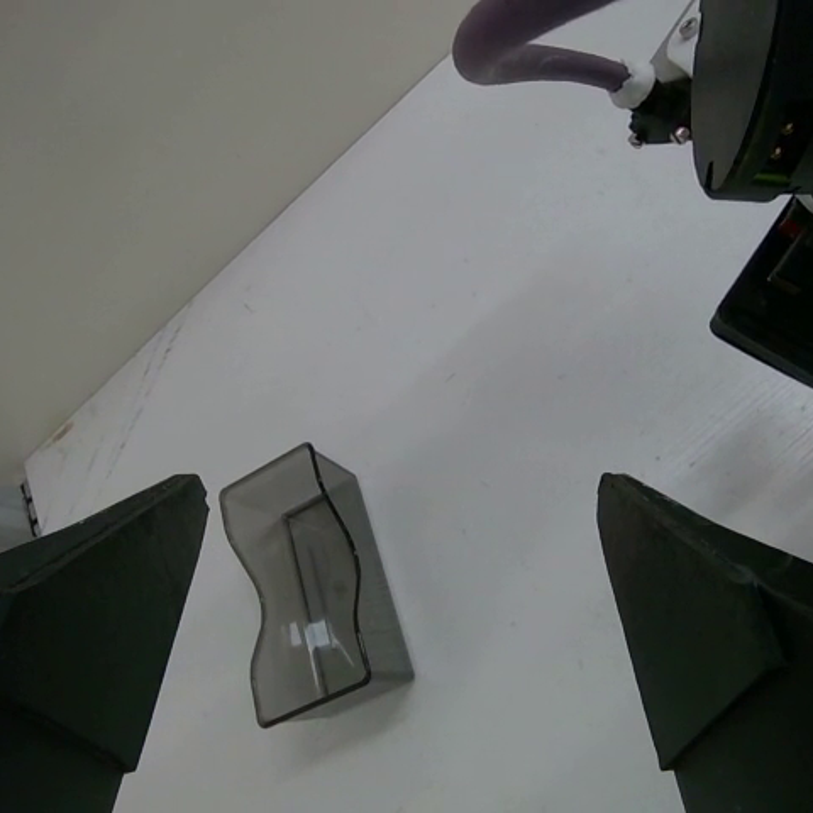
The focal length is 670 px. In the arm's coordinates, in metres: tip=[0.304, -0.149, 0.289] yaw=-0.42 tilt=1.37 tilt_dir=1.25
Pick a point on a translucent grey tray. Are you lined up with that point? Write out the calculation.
Translucent grey tray: pixel (332, 651)
Going straight down, the gripper lands at: (628, 635)
Error right in the image ~ -0.196 m
Error up in the image ~ 0.002 m
Image right, in the arm's axes = (cos(yaw), sin(yaw)) = (cos(-0.42), sin(-0.42)) = (0.913, -0.408)
Image up, in the arm's axes = (-sin(yaw), cos(yaw)) = (0.408, 0.913)
Move = error right * image right + error up * image up = -0.196 * (0.913, -0.408) + 0.002 * (0.408, 0.913) = (-0.178, 0.082) m
Target = tip + move = (0.304, -0.149) + (-0.178, 0.082) = (0.126, -0.067) m
Distance to move = sqrt((-0.178)**2 + 0.082**2) = 0.196 m
Lined up (within 0.02 m)? 0.196 >= 0.02, so no
